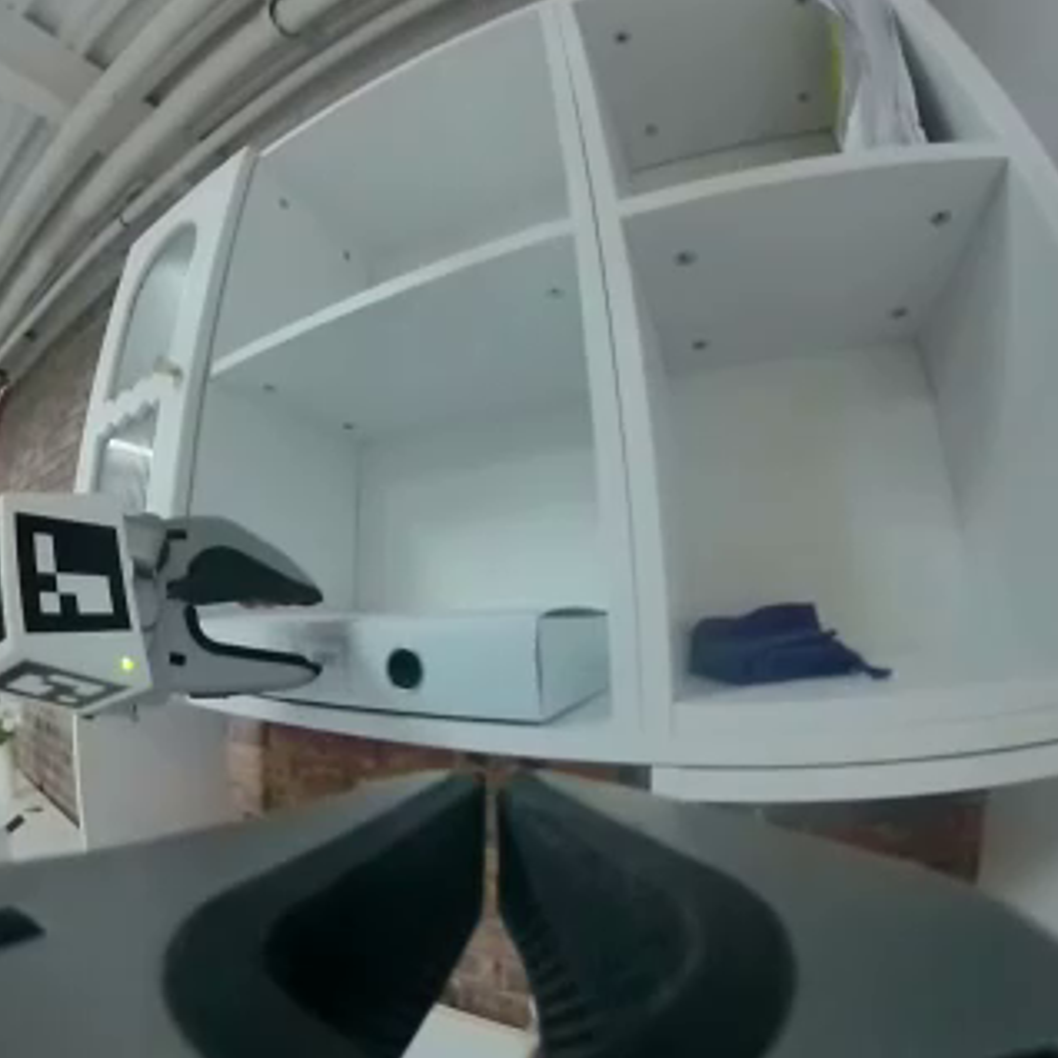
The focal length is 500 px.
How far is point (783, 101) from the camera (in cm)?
41.0
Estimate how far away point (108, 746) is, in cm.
54.5
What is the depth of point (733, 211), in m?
0.27
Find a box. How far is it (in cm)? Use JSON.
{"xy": [514, 667], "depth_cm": 26.5}
